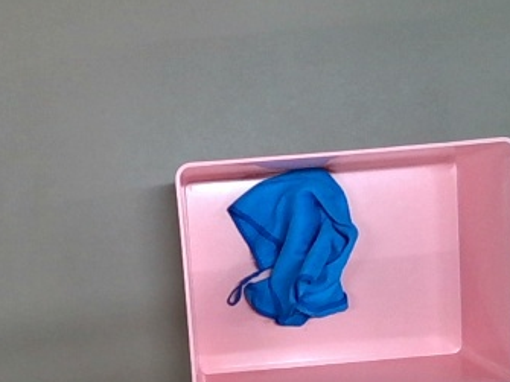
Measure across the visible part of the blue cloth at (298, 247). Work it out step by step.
True span ~ 10.6 cm
Endpoints: (250, 247), (352, 247)
Apparent span = 352 - 250 = 102 px
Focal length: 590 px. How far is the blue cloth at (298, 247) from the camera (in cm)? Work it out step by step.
Depth = focal length * true span / apparent span = 590 * 10.6 / 102 = 61.3 cm
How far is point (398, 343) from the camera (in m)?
0.665
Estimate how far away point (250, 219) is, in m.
0.637
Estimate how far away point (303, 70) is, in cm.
63.1
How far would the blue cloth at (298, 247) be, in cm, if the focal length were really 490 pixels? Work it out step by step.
Depth = focal length * true span / apparent span = 490 * 10.6 / 102 = 50.9 cm
